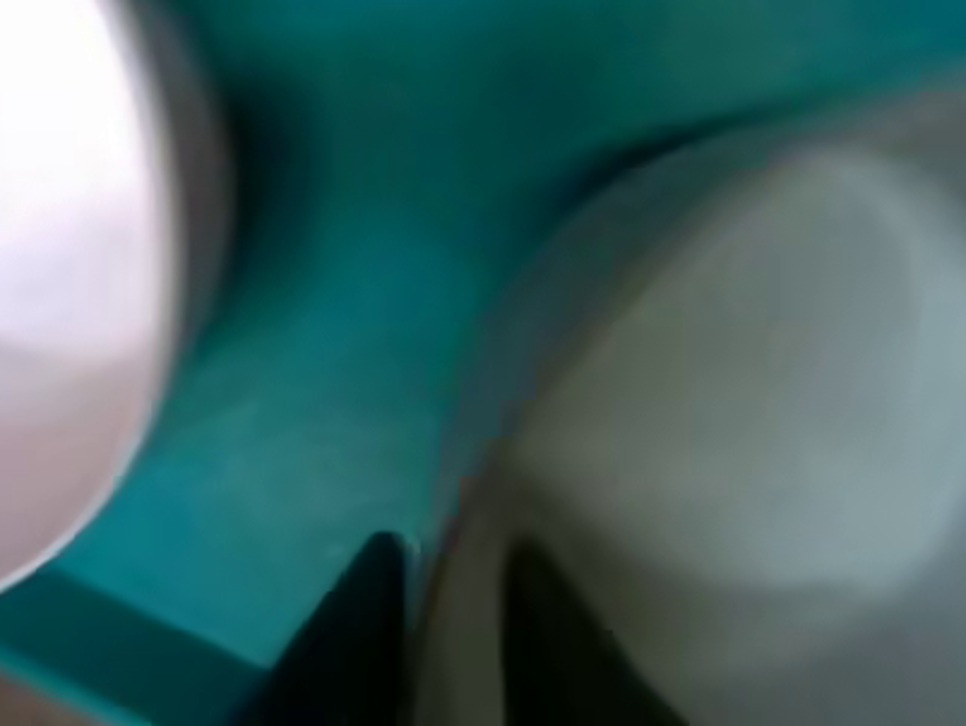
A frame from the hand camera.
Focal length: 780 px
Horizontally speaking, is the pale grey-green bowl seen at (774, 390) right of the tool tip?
yes
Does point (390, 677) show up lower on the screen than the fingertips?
yes
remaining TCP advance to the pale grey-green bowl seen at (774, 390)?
1.5 in
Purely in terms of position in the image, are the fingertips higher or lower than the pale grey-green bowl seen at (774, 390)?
lower
